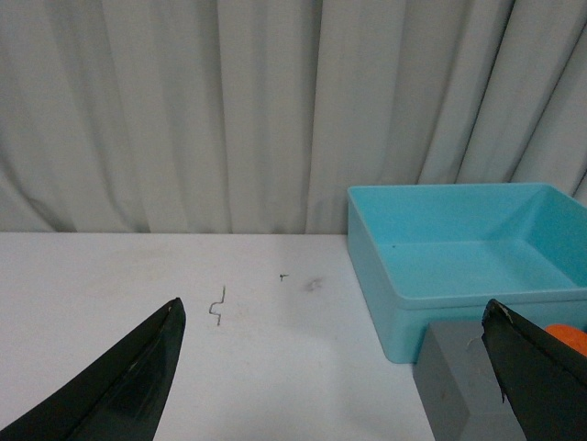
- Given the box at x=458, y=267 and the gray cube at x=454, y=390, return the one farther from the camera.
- The box.
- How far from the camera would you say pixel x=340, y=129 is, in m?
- 0.489 m.
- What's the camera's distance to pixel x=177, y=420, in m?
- 0.336 m.
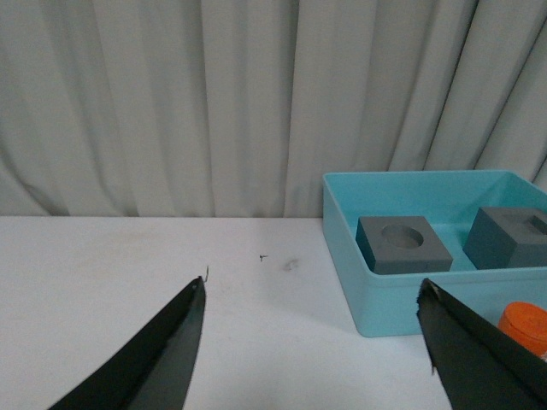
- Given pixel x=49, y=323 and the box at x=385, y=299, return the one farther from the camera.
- Pixel x=49, y=323.
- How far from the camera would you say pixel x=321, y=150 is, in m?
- 0.523 m.
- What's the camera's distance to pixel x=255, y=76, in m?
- 0.460 m.
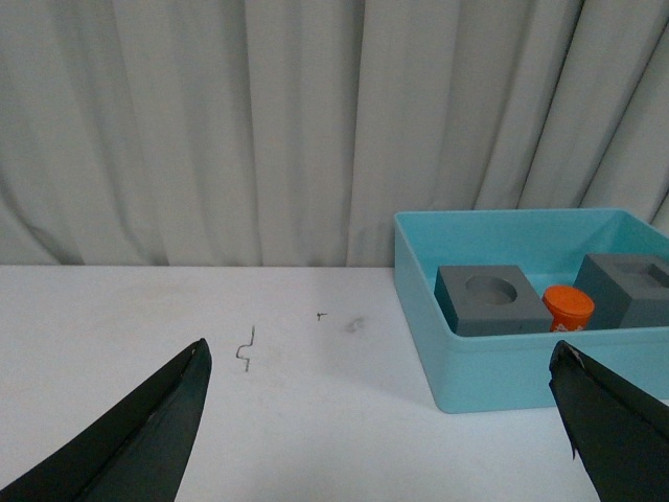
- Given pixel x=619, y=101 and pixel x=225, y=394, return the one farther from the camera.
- Pixel x=619, y=101.
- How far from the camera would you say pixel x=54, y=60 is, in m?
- 0.427 m.
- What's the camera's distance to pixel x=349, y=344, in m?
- 0.473 m.
